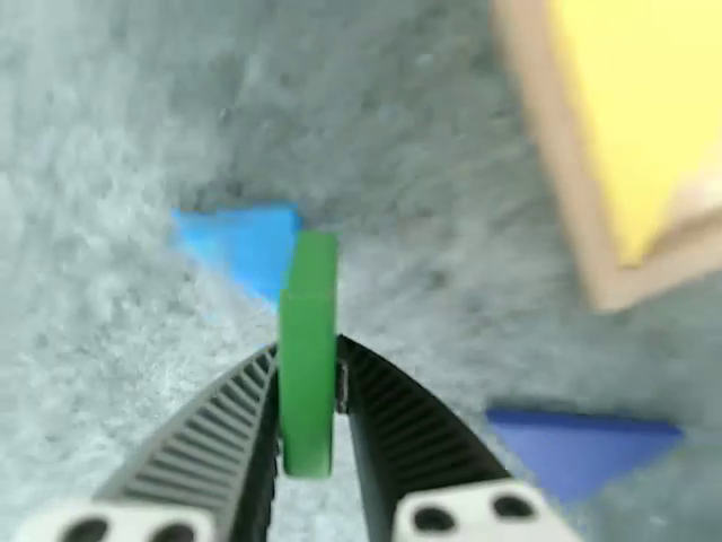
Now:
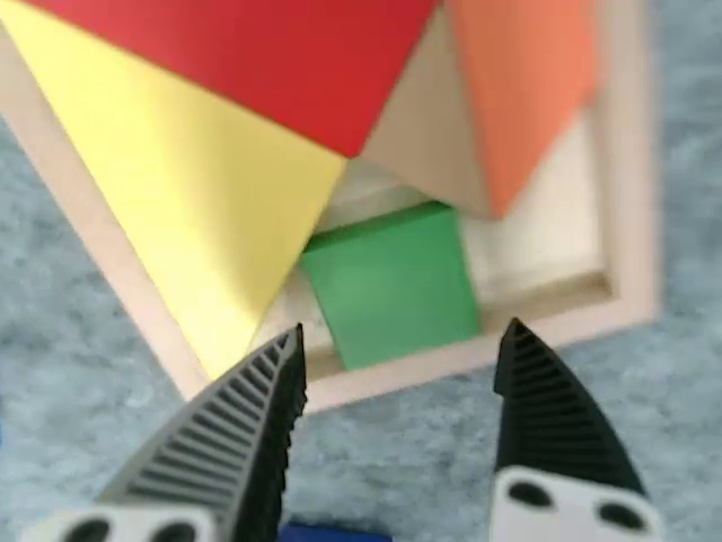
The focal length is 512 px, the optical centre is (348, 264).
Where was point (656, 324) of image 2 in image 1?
out of view
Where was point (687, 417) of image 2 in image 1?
out of view
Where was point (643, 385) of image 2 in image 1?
out of view
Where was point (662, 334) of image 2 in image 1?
out of view
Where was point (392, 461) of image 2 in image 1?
[669, 341]
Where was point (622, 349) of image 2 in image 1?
out of view
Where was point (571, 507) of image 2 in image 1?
on the gripper
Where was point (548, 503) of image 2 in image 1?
on the gripper
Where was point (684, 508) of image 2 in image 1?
out of view
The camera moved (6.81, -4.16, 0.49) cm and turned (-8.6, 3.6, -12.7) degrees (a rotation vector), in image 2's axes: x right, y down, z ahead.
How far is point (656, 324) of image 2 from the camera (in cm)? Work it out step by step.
Match in image 1: out of view, so can't triangulate
Depth ≈ 12.1 cm
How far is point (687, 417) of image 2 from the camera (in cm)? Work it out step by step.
Match in image 1: out of view, so can't triangulate
Depth ≈ 14.5 cm
